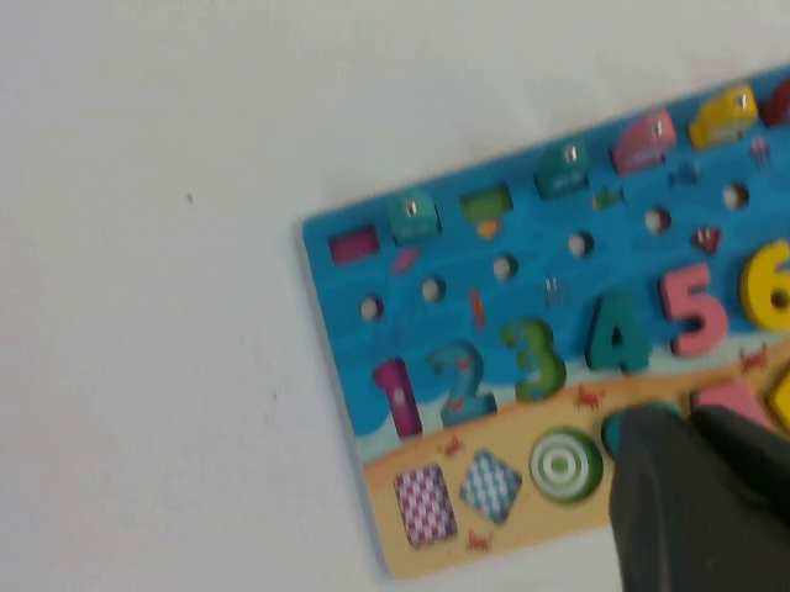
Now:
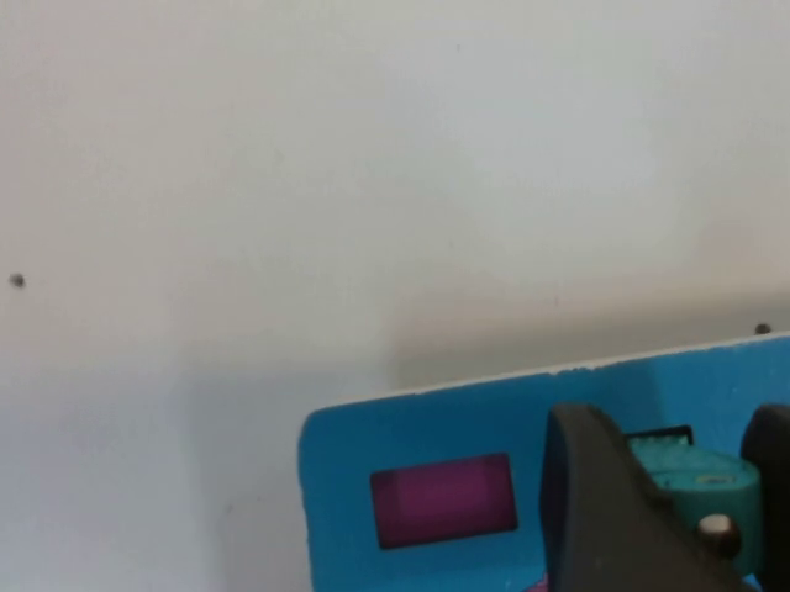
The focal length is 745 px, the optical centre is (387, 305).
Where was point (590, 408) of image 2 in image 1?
on the gripper
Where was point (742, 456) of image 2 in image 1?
on the gripper
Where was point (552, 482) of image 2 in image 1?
on the gripper
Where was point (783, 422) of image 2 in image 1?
on the gripper
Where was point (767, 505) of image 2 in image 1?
on the gripper
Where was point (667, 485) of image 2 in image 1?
on the gripper
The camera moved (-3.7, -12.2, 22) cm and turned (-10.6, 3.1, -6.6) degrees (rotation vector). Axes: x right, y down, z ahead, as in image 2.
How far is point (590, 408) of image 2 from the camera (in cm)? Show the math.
Match in image 1: it moves with the camera, so can't triangulate
Depth: about 11.2 cm
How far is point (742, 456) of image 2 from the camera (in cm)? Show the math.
Match in image 1: it moves with the camera, so can't triangulate
Depth: about 11.7 cm
